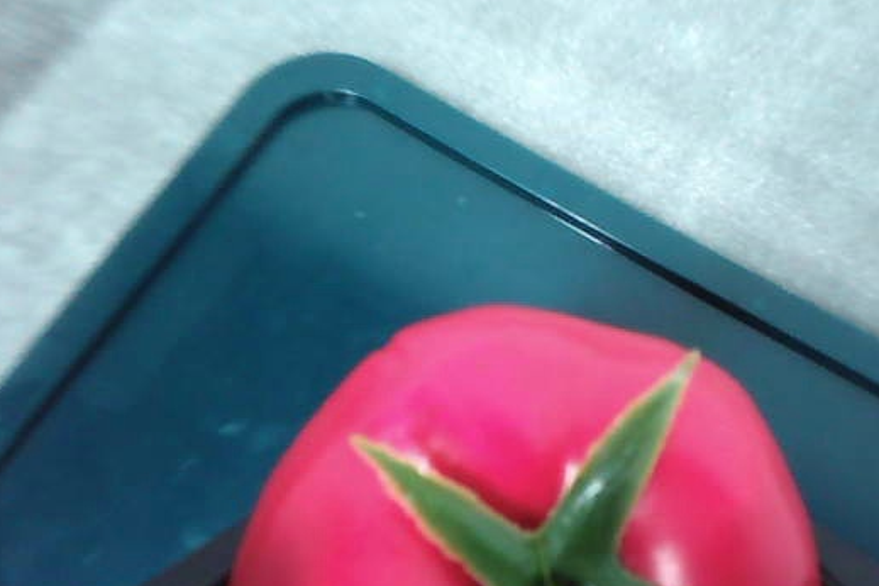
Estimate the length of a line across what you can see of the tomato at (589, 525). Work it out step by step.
Actual size ≈ 6.3 cm
Opposite edges: (249, 525), (808, 525)
Size in the image = 808 − 249 = 559 px
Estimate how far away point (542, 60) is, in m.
0.202
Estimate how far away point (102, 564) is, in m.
0.165
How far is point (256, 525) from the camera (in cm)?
8.6
